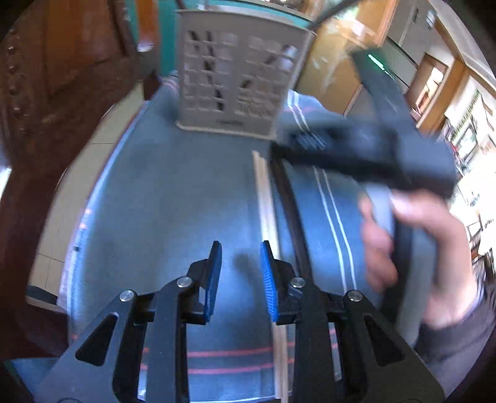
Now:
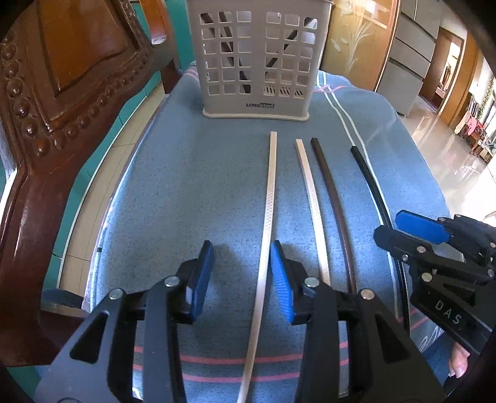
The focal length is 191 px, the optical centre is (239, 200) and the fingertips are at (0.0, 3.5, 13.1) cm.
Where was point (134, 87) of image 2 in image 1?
[118, 95]
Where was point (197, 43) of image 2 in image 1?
[181, 58]
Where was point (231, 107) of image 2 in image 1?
[203, 121]
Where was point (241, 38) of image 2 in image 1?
[222, 60]
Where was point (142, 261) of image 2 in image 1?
[119, 261]
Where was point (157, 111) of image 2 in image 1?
[137, 118]
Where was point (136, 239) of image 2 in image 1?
[113, 239]
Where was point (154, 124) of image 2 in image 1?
[133, 131]
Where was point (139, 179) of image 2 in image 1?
[116, 184]
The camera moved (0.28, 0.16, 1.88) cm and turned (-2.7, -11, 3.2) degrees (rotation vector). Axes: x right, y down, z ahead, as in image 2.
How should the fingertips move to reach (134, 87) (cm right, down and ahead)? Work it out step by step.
Same point in image 1: (118, 95)
Lens distortion: too large to triangulate
Estimated depth ≈ 14.3 cm
Right of the camera ≈ -10.5 cm
Down from the camera ≈ -11.1 cm
From the fingertips = (right, down, depth) - fingertips = (-10.5, -11.1, 14.3) - (0.0, 3.5, 13.1) = (-10.5, -14.6, 1.2) cm
Is that point where the fingertips would close? no
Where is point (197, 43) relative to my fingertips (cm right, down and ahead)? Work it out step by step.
Same point in image 1: (181, 58)
Lens distortion: too large to triangulate
Estimated depth ≈ 13.9 cm
Right of the camera ≈ -4.2 cm
Down from the camera ≈ -15.7 cm
From the fingertips = (right, down, depth) - fingertips = (-4.2, -15.7, 13.9) - (0.0, 3.5, 13.1) = (-4.2, -19.2, 0.8) cm
Is that point where the fingertips would close? no
